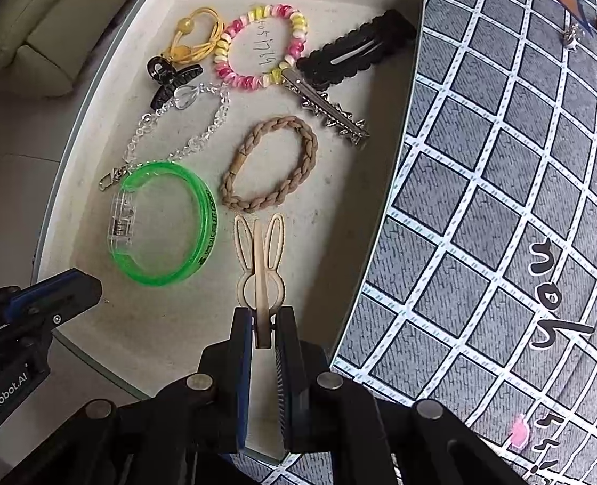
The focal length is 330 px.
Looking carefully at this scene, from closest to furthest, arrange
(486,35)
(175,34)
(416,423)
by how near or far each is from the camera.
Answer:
(416,423) → (486,35) → (175,34)

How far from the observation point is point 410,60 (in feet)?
0.57

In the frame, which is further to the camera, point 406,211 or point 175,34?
point 175,34

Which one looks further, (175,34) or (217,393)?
(175,34)

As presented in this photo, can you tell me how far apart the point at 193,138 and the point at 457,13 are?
0.698ft

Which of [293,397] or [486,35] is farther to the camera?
[486,35]

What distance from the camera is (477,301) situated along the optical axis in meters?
0.17

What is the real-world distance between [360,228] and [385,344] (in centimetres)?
6.6

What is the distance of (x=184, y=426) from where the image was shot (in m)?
0.06

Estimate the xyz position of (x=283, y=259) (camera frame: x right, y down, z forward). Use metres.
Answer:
(-0.008, 0.010, 0.183)

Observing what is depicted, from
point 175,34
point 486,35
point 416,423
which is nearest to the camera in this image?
point 416,423

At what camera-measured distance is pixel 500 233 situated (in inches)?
6.52

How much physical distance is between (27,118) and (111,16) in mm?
619

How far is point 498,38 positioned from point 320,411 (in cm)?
25.2

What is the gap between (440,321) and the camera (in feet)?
0.56

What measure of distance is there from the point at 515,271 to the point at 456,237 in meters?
0.04

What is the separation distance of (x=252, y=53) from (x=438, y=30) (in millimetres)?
133

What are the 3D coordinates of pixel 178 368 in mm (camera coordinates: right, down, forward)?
(-76, 82, 192)

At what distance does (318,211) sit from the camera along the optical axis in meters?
0.18

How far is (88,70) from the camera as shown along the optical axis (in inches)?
36.17

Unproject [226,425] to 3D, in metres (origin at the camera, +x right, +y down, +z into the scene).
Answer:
(-0.016, 0.043, 0.068)

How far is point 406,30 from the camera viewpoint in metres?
0.17

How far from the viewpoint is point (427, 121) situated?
6.98 inches
